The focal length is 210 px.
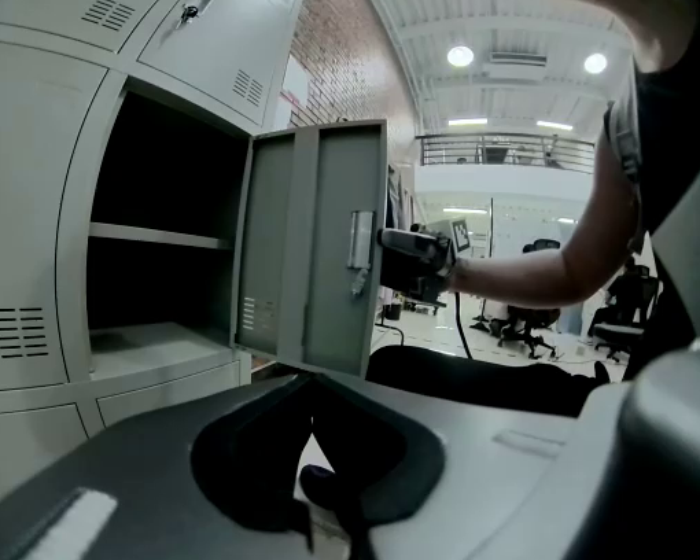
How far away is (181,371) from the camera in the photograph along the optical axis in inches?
9.74

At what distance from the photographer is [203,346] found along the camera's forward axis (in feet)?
1.035

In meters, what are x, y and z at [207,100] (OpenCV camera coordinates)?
(-0.225, -0.302, 0.229)

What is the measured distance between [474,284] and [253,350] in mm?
422

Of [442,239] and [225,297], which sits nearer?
[442,239]

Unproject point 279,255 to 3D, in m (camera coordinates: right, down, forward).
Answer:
(-0.118, -0.041, 0.332)

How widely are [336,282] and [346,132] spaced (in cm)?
24.5

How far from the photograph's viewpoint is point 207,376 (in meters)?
0.292

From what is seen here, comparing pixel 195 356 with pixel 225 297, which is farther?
pixel 225 297

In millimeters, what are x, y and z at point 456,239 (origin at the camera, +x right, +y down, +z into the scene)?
(173, -65, 320)

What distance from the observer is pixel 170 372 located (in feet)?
0.755

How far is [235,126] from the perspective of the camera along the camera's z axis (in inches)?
11.47

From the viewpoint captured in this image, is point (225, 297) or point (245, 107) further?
point (225, 297)

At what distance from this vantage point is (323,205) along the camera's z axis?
313 millimetres

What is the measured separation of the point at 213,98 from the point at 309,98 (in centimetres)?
129.4

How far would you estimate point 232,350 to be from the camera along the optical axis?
0.342 m

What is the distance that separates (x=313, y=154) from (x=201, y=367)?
1.336ft

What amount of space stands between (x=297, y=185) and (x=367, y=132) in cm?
14.3

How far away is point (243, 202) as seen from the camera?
33.8cm

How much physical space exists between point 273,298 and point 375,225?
20.4cm

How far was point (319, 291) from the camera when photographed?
1.048ft
